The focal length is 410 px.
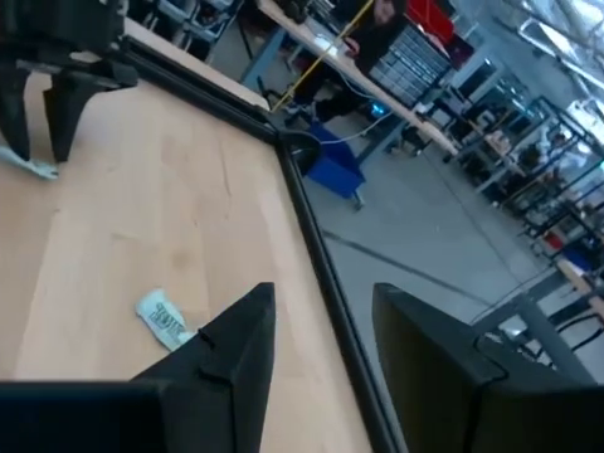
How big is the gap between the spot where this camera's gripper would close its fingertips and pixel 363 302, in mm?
2339

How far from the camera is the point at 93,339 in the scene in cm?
27.6

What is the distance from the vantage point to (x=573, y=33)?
480.3cm

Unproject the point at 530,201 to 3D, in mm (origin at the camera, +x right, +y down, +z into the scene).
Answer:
(2736, -295, 5002)

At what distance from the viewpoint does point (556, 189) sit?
4867 millimetres

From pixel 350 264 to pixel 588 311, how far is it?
1420 millimetres

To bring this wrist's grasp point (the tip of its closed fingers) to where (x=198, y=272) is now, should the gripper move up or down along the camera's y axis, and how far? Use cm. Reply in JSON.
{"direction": "down", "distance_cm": 2.5}

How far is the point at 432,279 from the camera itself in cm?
325.5

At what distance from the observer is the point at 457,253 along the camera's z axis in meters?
4.077

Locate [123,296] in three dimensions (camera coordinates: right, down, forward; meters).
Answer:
(-0.141, 0.055, 0.314)

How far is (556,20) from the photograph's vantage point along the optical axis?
4.841 meters

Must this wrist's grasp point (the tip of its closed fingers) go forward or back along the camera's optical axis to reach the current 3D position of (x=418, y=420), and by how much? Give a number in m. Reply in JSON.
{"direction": "back", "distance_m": 0.030}

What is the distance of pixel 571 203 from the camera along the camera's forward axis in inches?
188.73

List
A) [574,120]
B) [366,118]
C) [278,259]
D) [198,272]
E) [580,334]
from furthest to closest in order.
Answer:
[574,120] > [366,118] > [580,334] > [278,259] > [198,272]

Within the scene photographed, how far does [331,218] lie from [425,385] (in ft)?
9.105

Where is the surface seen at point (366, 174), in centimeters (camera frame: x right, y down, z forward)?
(61.9, -50.5, 397.6)

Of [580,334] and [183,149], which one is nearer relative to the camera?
[183,149]

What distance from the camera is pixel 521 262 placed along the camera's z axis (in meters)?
4.554

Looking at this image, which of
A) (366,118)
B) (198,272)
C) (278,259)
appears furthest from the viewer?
(366,118)

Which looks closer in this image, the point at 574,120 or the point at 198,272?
the point at 198,272

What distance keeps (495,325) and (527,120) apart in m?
3.140

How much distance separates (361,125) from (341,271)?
66.63 inches

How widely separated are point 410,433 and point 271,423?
27.4cm

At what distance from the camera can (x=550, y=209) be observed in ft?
16.054

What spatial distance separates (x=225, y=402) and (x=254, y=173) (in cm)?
55.1

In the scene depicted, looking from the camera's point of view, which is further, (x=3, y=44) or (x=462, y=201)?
(x=462, y=201)

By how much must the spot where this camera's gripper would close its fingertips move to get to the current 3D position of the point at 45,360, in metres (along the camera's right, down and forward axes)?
(-0.167, 0.065, 0.137)
